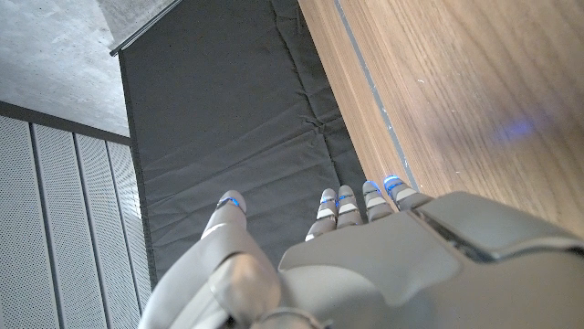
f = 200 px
> Camera-to-spot at [261, 163] range? Use inches. Reply in plain English.
The spot at [261, 163] sits 28.3 in from the camera.
> What's the depth to the spot at [314, 130]? Use inches. Reply in plain English.
The depth of the spot at [314, 130] is 26.4 in.
> Give me the depth of the spot at [80, 111]. Use inches. Reply in plain English.
Along the camera's viewing axis, the spot at [80, 111] is 50.7 in out.
> Camera-to-spot at [127, 226] range? Use inches. Reply in plain English.
The spot at [127, 226] has a depth from the camera of 56.7 in.
> Check whether the distance from the camera to the spot at [265, 43] is below 20 in.
No
